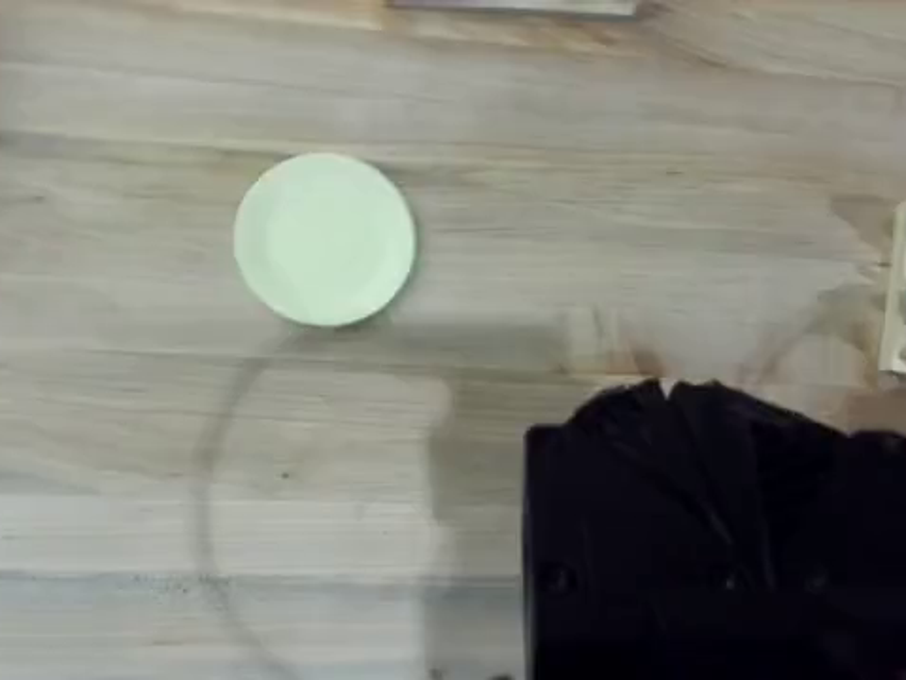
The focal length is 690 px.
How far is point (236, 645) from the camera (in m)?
0.432
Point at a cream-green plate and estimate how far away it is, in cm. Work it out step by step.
Location: (323, 225)
Edges: (234, 239), (414, 239)
Size in the image = 414 - 234 = 180 px
True size ~ 11.6 cm
Depth = focal length * true size / size in the image = 690 * 11.6 / 180 = 44.5 cm
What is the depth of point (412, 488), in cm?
45.3
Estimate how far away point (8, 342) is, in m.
0.428
